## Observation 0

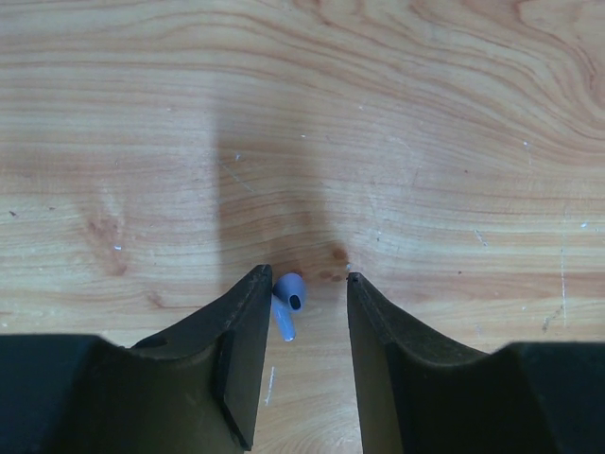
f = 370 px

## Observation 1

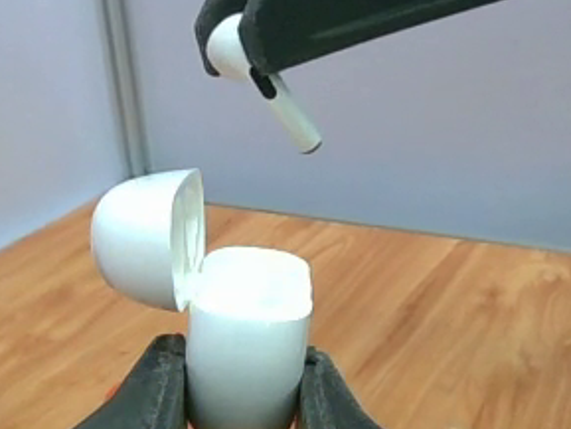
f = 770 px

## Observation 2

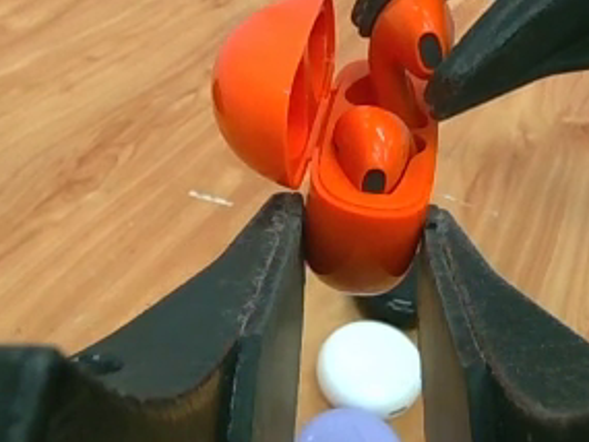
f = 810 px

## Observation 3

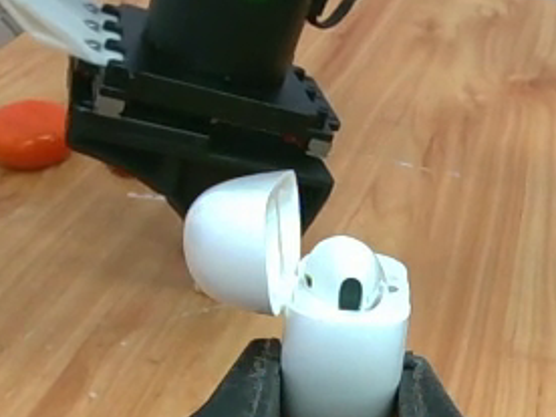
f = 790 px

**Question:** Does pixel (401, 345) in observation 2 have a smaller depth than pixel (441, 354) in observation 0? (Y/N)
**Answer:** N.

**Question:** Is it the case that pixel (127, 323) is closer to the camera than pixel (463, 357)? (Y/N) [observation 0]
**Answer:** N.

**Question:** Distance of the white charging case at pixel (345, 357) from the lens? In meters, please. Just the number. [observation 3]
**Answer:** 0.117

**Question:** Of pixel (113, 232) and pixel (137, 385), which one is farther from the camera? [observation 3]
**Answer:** pixel (113, 232)

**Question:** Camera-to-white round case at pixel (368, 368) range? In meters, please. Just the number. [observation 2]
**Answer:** 0.373

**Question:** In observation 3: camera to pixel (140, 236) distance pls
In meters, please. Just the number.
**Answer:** 0.398

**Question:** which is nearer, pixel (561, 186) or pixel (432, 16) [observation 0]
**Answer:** pixel (432, 16)

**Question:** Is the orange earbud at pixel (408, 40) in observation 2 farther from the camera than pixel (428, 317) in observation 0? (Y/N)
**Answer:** N.

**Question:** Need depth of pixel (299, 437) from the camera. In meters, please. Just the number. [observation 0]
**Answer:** 0.186

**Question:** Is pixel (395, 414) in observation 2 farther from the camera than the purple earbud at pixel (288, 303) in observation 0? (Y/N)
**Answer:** Y.

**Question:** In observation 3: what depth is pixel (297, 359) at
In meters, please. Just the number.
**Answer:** 0.120

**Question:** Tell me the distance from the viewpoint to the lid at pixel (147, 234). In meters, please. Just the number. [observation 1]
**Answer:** 0.121

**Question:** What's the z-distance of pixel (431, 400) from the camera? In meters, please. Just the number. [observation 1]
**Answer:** 0.524

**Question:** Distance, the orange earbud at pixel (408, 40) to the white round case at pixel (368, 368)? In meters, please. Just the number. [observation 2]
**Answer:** 0.263

